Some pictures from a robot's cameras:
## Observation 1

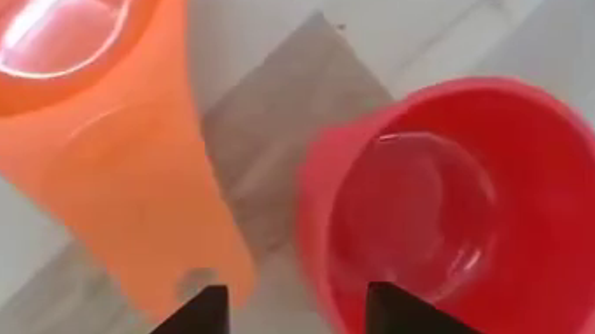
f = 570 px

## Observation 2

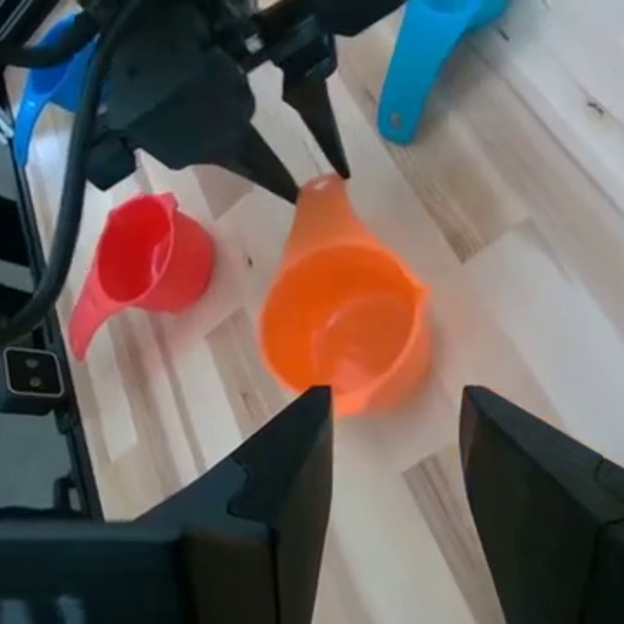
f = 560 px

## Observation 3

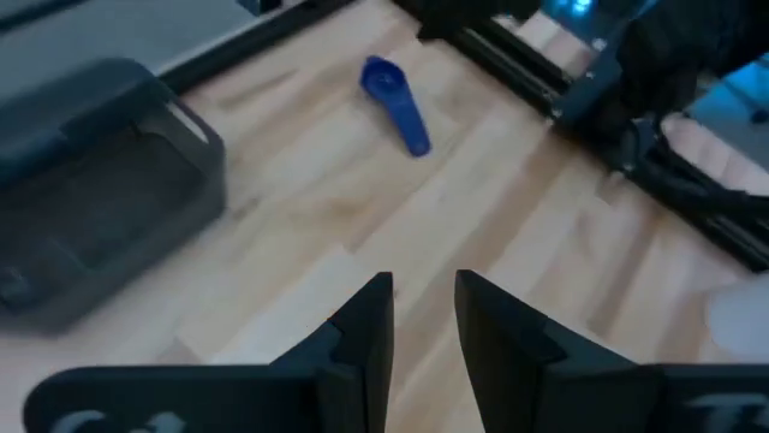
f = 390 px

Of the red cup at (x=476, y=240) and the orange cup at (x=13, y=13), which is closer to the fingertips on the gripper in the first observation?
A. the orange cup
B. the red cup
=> B. the red cup
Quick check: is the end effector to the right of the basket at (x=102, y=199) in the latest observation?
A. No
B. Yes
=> B. Yes
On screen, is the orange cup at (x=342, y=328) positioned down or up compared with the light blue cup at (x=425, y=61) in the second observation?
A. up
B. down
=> B. down
